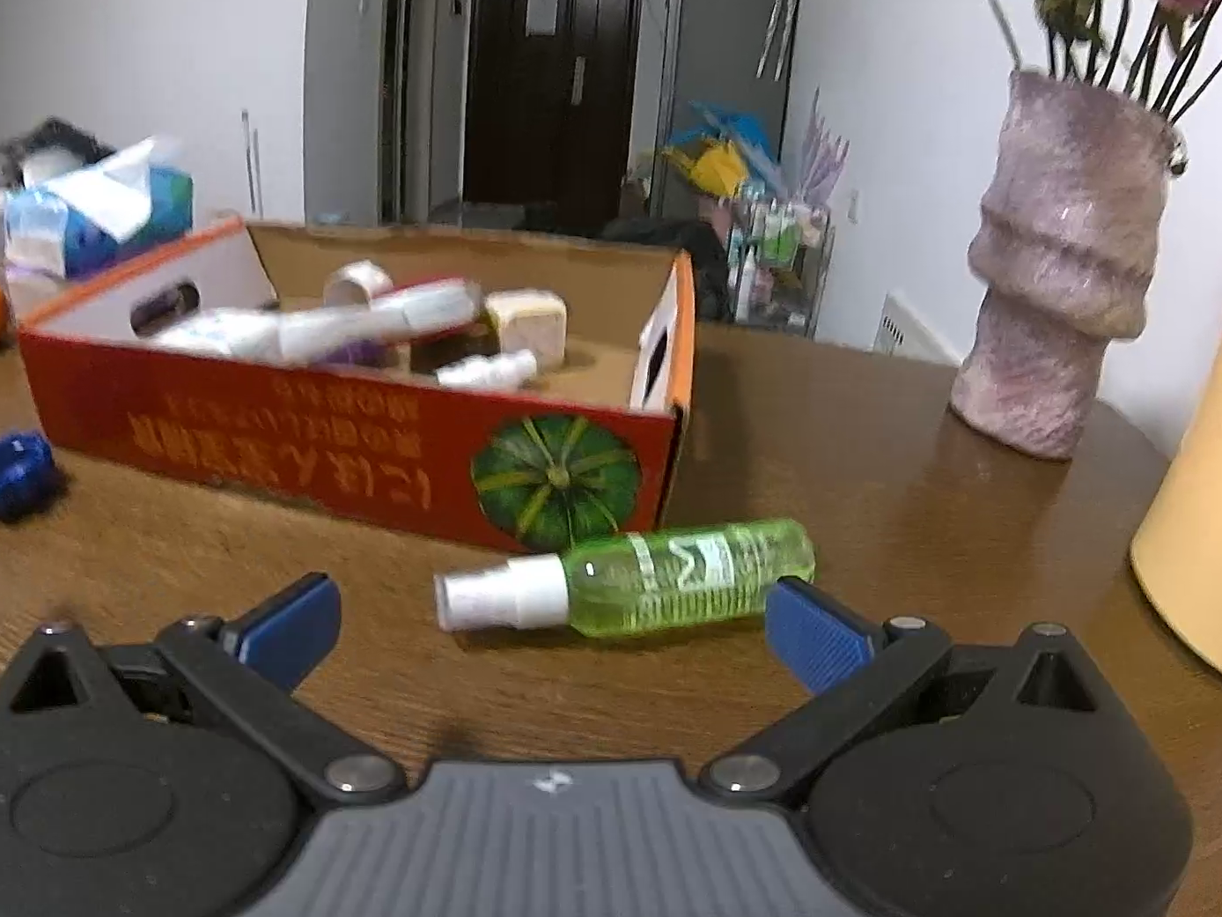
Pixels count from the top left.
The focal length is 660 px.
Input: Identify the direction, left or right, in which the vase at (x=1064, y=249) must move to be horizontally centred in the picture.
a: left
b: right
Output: a
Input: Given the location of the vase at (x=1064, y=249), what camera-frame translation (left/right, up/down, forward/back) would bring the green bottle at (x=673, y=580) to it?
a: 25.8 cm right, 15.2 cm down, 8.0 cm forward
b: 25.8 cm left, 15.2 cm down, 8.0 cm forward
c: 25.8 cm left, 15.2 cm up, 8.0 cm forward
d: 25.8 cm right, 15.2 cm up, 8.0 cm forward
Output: d
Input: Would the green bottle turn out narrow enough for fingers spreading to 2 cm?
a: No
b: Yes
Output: a
